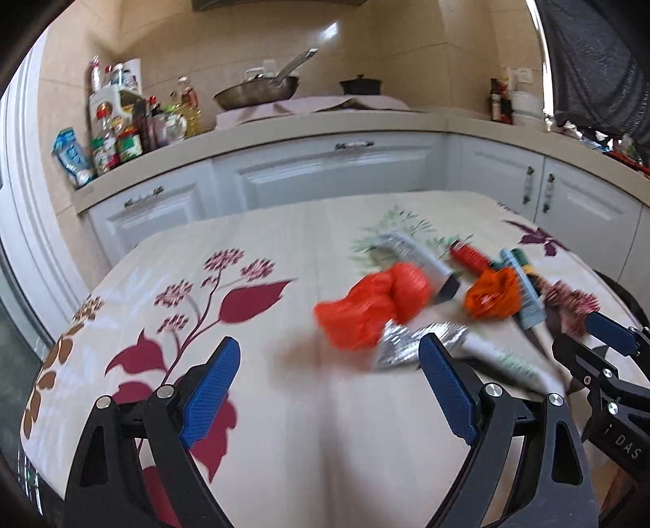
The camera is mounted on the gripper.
Q: The spot at 527,333 is how far from the camera? Answer in a sentence.
A: The camera sees the spot at 527,333 at a depth of 15.9 centimetres.
Q: Pick the farther one: the spot at 426,200 or the spot at 462,356. Answer in a sentence.
A: Of the spot at 426,200 and the spot at 462,356, the more remote from the camera is the spot at 426,200.
Q: camera to the spot at 321,310 distance pls
Answer in a sentence.
A: The estimated depth of the spot at 321,310 from the camera is 15.0 centimetres.
